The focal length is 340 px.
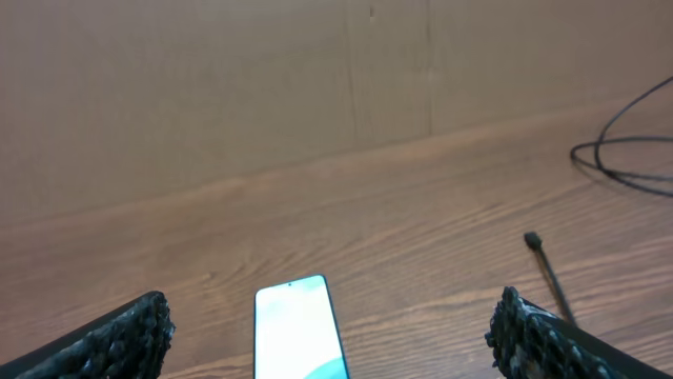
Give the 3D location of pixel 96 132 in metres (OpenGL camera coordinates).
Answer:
(-0.391, 0.094, -0.549)

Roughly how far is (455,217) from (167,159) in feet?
1.571

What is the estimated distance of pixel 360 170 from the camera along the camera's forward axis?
0.581m

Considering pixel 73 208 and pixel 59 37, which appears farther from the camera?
pixel 73 208

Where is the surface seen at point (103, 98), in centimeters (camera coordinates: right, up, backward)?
(-36.6, 14.3, -53.0)

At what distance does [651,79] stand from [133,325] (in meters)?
0.980

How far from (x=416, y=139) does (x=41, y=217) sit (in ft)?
2.259

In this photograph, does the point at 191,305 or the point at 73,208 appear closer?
the point at 191,305

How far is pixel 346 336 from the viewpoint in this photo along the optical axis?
302 mm

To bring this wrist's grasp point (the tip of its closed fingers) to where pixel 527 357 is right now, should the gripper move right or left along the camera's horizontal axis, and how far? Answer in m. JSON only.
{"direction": "right", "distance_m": 0.048}

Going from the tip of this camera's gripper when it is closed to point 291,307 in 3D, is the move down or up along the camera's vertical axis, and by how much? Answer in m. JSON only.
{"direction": "down", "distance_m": 0.080}

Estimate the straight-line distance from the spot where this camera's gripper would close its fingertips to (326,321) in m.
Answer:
0.230

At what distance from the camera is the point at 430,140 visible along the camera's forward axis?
64.3 centimetres

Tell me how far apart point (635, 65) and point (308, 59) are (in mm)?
666

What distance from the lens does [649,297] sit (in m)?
0.292

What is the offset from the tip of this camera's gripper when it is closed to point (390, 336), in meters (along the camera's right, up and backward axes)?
(0.047, -0.093, -0.201)

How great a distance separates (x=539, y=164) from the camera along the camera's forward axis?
50.8 centimetres

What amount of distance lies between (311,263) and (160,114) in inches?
14.63

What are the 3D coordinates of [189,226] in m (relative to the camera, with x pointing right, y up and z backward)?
(-0.217, -0.054, -0.501)

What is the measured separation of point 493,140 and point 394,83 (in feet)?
0.664

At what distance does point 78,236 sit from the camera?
52.5cm

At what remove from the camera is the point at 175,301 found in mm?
372

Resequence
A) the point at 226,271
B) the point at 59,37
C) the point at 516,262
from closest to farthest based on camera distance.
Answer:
the point at 516,262, the point at 226,271, the point at 59,37

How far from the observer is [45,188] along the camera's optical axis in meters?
0.572

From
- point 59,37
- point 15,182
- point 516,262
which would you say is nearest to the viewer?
point 516,262

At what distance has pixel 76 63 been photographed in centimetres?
50.2

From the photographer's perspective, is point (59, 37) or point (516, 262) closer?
point (516, 262)
